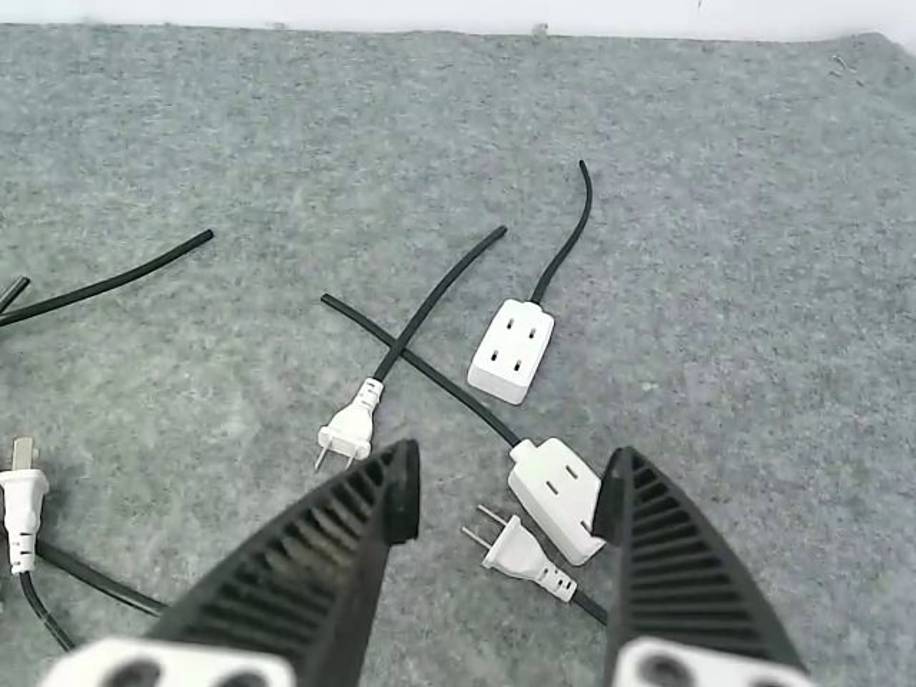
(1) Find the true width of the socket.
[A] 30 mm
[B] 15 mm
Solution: A
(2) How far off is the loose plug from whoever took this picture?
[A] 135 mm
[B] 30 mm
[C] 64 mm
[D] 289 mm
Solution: D
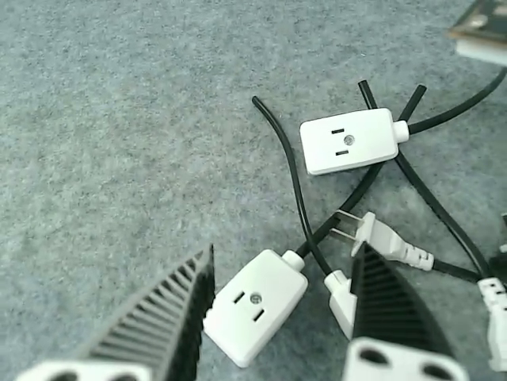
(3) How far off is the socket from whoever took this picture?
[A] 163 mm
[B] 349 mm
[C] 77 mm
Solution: A
